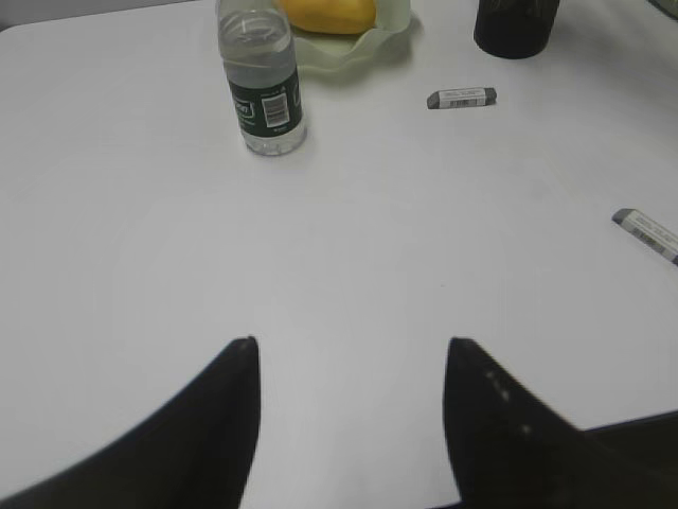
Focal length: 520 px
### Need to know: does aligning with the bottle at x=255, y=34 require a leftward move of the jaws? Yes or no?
yes

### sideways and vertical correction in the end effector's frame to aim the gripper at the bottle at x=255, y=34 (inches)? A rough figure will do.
left: 3 in, up: 3 in

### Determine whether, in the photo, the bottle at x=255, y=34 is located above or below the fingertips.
above

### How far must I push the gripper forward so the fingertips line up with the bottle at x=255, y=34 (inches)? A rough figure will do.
about 13 in

